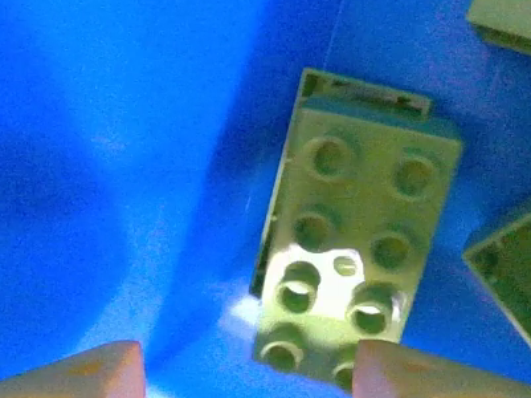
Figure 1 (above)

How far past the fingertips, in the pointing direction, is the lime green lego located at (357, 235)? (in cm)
2.4 cm
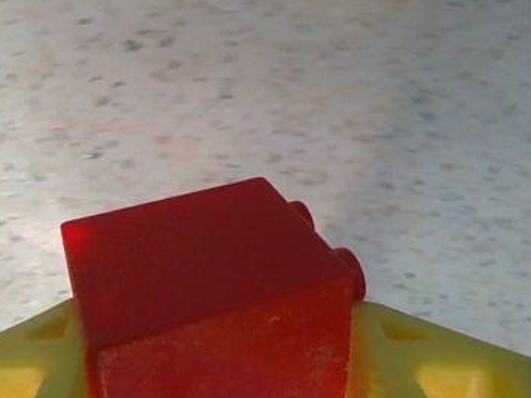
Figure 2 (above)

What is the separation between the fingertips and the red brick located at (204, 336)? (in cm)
1.7 cm
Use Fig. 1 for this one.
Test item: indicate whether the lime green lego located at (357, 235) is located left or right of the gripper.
Right
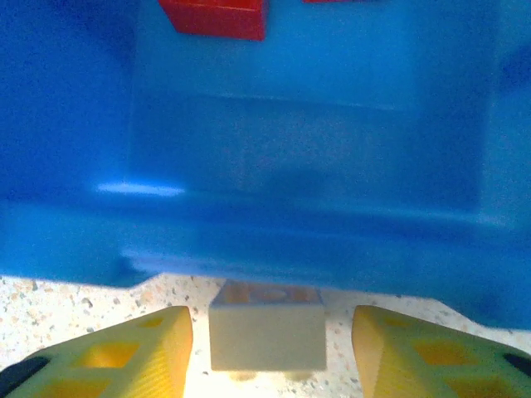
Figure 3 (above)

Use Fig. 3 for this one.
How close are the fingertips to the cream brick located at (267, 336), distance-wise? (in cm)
0.6 cm
